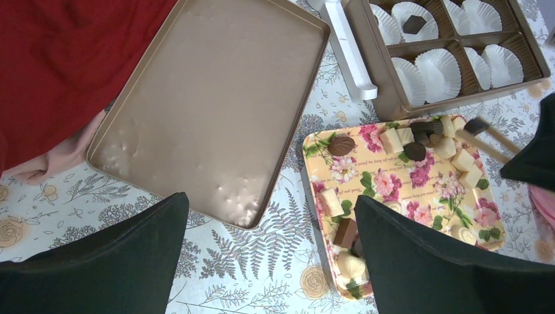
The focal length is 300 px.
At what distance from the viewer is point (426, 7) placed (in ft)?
1.629

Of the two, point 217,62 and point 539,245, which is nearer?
point 217,62

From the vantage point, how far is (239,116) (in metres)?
0.378

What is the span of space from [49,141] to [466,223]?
0.539m

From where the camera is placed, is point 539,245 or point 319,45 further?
point 539,245

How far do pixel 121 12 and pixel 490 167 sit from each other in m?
0.587

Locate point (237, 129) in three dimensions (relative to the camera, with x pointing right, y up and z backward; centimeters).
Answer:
(-5.1, 3.4, -37.2)

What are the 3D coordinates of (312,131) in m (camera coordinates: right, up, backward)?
(0.048, 0.034, -0.404)

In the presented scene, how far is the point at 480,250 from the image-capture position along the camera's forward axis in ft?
0.262

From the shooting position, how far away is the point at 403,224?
3.94 inches

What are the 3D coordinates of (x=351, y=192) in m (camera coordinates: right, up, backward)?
(0.099, -0.048, -0.392)

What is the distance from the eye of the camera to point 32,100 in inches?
11.73

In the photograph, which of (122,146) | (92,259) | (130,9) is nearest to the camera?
(92,259)

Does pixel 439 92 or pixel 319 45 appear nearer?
pixel 319 45

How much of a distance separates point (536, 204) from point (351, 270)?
370 millimetres

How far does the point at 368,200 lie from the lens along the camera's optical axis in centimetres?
13.3

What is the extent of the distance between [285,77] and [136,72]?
18.9 centimetres

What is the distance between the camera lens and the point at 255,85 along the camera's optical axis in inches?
15.55

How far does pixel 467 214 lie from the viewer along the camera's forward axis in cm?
44.1

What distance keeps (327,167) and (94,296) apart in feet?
1.118

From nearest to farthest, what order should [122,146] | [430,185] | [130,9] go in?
[122,146] → [130,9] → [430,185]

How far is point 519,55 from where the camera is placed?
1.719 feet

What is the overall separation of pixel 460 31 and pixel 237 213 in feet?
1.655
